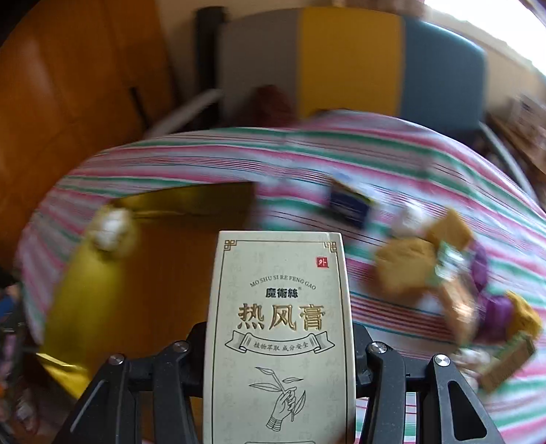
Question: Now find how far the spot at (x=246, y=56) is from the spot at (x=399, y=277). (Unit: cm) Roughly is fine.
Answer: 96

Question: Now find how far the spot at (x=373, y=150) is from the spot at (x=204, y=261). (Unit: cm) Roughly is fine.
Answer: 32

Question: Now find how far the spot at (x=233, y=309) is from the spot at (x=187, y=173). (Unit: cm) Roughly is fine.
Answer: 36

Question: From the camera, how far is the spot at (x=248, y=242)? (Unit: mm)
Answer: 90

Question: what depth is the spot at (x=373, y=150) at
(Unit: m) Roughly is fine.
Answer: 0.35

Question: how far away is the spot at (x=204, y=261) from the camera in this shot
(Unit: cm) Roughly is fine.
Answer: 25

